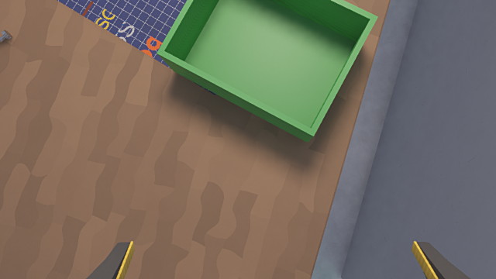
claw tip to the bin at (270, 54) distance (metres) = 0.329
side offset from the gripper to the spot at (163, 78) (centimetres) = 10.6 to the left
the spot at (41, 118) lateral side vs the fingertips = left
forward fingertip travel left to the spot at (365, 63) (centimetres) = 31.8
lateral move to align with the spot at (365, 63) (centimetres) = 12.7 to the right
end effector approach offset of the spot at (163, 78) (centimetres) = 32.7
